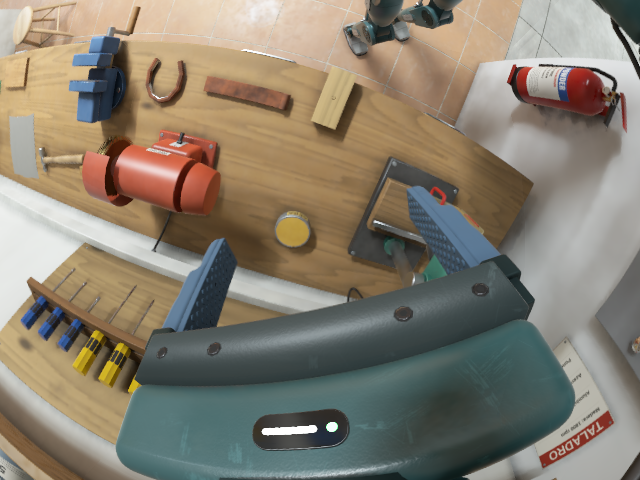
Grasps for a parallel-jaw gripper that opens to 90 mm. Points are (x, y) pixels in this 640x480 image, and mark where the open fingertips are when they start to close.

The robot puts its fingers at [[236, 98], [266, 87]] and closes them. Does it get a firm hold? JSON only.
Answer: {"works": false, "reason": "too_narrow"}

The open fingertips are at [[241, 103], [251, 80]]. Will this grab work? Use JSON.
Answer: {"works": true}

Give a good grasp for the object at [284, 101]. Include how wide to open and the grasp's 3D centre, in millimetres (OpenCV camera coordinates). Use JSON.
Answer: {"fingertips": [[241, 104], [248, 79]], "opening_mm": 65, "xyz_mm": [-181, -360, 545]}

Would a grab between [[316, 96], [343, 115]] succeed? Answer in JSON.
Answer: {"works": true}

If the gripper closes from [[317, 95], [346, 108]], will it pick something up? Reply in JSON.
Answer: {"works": true}

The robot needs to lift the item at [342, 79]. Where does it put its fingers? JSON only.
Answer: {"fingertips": [[317, 91], [348, 103]]}

